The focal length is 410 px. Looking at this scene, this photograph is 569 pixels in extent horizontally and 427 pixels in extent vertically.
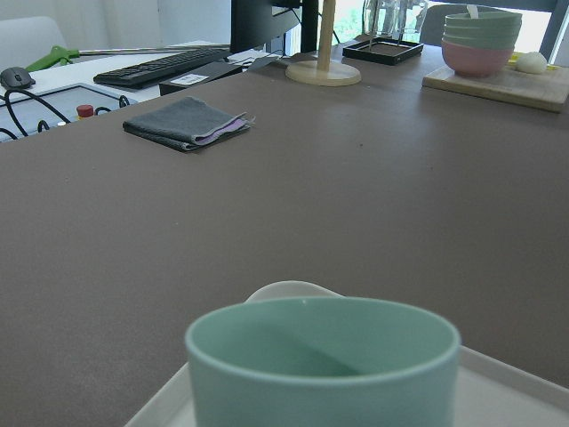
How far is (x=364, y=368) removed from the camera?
16.6 centimetres

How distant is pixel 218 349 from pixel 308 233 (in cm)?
20.8

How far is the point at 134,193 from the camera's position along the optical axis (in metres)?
0.407

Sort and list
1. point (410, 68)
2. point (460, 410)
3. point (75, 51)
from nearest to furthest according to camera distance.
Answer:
1. point (460, 410)
2. point (410, 68)
3. point (75, 51)

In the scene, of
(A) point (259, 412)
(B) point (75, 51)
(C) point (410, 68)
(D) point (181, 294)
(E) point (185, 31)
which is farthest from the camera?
(E) point (185, 31)

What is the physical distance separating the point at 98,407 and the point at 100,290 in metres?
0.094

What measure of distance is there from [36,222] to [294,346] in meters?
0.296

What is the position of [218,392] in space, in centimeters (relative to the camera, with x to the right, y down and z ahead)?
(-2.0, 5.4, 12.6)

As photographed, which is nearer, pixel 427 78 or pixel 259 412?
pixel 259 412

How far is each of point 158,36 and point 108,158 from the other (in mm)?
1882

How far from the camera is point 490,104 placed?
700 millimetres

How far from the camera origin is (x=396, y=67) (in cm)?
90.3

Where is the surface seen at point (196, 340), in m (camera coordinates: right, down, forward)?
(-0.033, 0.047, 0.157)

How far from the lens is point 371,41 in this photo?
3.323 feet

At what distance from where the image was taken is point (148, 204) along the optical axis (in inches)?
15.38

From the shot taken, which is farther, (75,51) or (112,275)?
(75,51)

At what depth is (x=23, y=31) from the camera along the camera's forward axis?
5.405 feet

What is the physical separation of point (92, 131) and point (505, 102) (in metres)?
0.660

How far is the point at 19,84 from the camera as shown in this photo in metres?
0.991

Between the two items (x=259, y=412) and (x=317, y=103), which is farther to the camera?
(x=317, y=103)

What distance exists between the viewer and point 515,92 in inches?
28.04

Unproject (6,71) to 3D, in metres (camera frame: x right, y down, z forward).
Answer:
(-0.682, -0.354, 1.006)

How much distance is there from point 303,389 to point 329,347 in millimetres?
56
